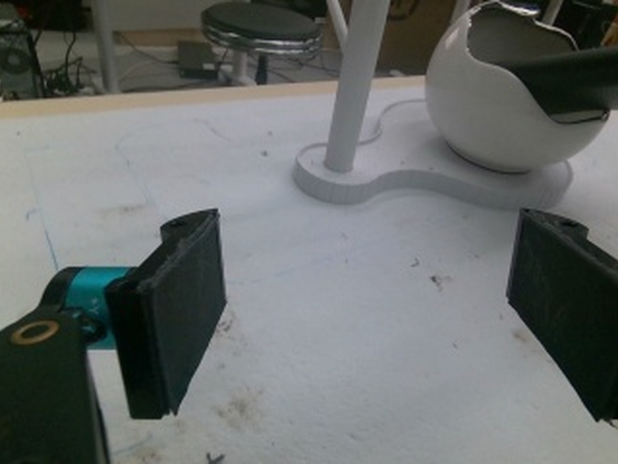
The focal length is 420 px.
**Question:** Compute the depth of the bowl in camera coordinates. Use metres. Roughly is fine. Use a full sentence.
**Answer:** The camera depth at the bowl is 0.27 m.

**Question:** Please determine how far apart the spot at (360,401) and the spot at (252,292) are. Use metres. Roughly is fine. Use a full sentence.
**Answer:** The actual distance between the spot at (360,401) and the spot at (252,292) is close to 0.07 m.

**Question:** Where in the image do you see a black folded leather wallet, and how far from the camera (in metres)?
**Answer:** I don't see any black folded leather wallet in this image.

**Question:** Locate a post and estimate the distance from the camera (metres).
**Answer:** (356,87), 0.25 m

